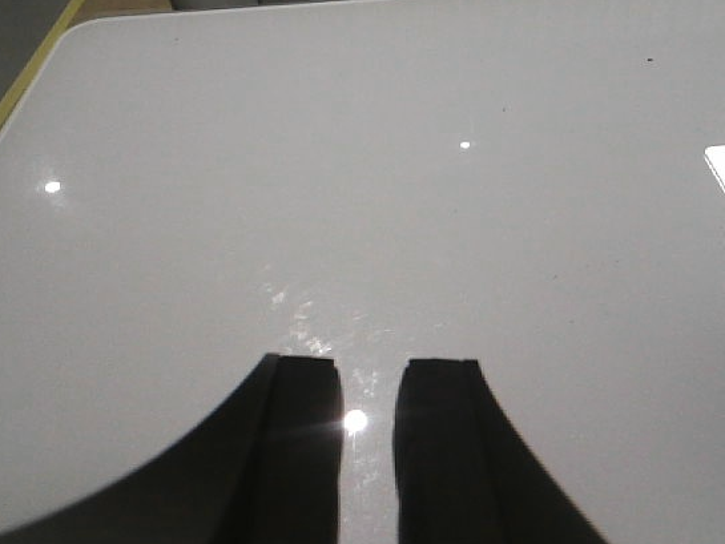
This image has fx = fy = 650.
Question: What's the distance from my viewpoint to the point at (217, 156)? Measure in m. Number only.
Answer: 0.569

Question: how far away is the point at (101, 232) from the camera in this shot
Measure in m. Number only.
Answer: 0.513

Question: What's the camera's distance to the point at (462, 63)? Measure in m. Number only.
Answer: 0.641

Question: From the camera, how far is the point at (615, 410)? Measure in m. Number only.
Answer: 0.372

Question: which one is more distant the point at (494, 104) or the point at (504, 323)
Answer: point at (494, 104)

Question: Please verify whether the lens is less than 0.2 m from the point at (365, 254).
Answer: no

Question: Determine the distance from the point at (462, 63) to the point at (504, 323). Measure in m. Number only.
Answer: 0.326

